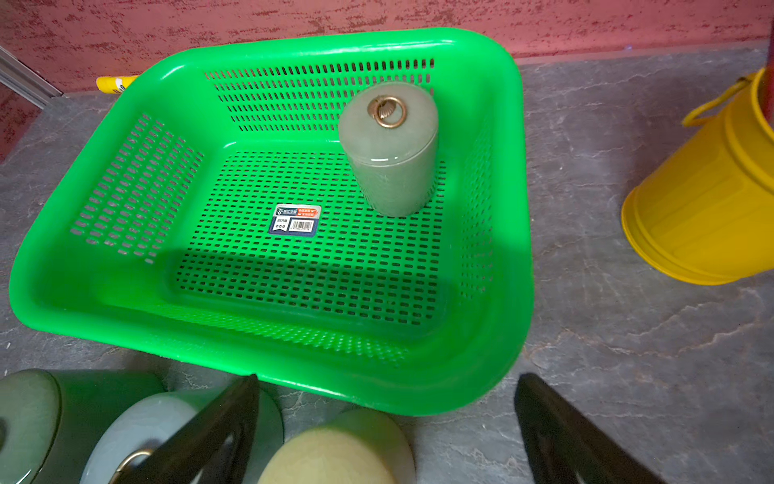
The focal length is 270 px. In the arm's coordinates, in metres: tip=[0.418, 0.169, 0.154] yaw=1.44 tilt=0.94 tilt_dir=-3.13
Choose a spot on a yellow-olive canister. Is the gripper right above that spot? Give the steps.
Yellow-olive canister: at (334, 452)
Where the gripper would land: (400, 388)
Error right in the image ≈ -0.035 m
Error up in the image ≈ -0.027 m
Image right, in the arm's axes = (cos(yaw), sin(yaw)) = (cos(1.44), sin(1.44)) = (0.130, 0.991)
Image up, in the arm's axes = (-sin(yaw), cos(yaw)) = (-0.991, 0.130)
Move = error right × image right + error up × image up = -0.035 × (0.130, 0.991) + (-0.027) × (-0.991, 0.130) = (0.022, -0.038) m
New position = tip + move = (0.418, 0.169) + (0.022, -0.038) = (0.440, 0.131) m
Length of the move = √(0.022² + (-0.038)²) = 0.044 m
Lined up (within 0.02 m)? 0.044 ≥ 0.02, so no
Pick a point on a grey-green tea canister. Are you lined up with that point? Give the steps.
Grey-green tea canister: at (389, 155)
Where the gripper would land: (400, 388)
Error right in the image ≈ -0.005 m
Error up in the image ≈ 0.140 m
Image right, in the arm's axes = (cos(yaw), sin(yaw)) = (cos(1.44), sin(1.44)) = (0.130, 0.991)
Image up, in the arm's axes = (-sin(yaw), cos(yaw)) = (-0.991, 0.130)
Move = error right × image right + error up × image up = -0.005 × (0.130, 0.991) + 0.140 × (-0.991, 0.130) = (-0.139, 0.013) m
New position = tip + move = (0.418, 0.169) + (-0.139, 0.013) = (0.279, 0.182) m
Length of the move = √((-0.139)² + 0.013²) = 0.140 m
Lined up (within 0.02 m)? 0.140 ≥ 0.02, so no
